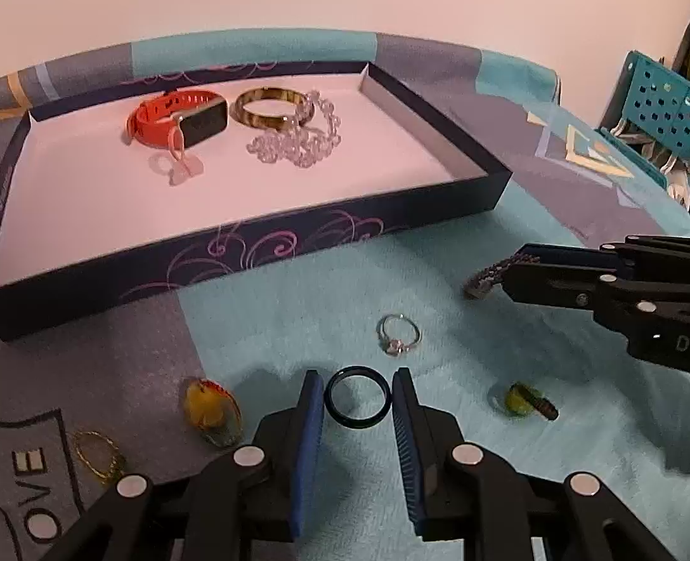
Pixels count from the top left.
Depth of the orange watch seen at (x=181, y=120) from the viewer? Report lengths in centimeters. 21.2 centimeters.
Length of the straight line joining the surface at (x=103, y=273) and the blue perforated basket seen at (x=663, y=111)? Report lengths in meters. 0.969 meters.
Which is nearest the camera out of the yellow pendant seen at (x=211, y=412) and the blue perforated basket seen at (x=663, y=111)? The yellow pendant.
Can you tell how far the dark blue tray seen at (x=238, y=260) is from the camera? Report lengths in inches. 6.6 inches.
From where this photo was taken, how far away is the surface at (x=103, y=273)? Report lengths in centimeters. 13.3 centimeters.
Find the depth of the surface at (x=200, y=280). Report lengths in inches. 6.5 inches.
